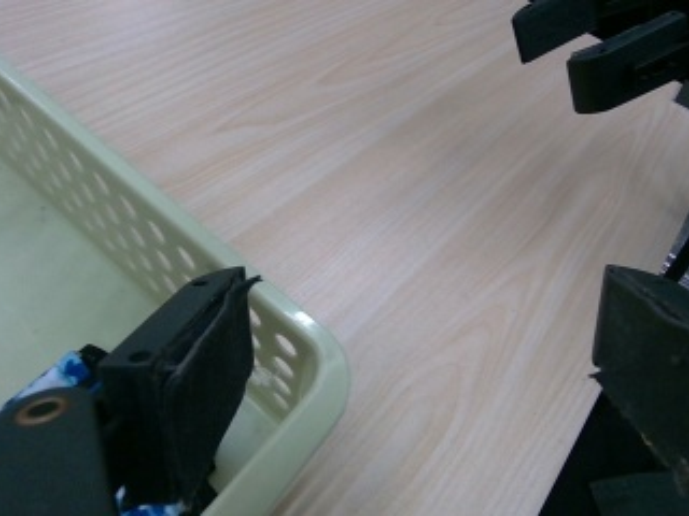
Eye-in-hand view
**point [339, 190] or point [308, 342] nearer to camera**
Closer: point [308, 342]

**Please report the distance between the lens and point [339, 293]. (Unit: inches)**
Around 9.4 inches.

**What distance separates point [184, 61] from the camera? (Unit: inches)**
Estimated at 13.0 inches.

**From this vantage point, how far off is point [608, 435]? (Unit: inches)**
Point [608, 435] sits about 12.9 inches away.

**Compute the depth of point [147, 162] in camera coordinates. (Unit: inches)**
The camera is 10.7 inches from point [147, 162].

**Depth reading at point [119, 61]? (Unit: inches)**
Its depth is about 12.6 inches.

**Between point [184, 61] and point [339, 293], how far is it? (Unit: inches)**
Just about 8.2 inches.

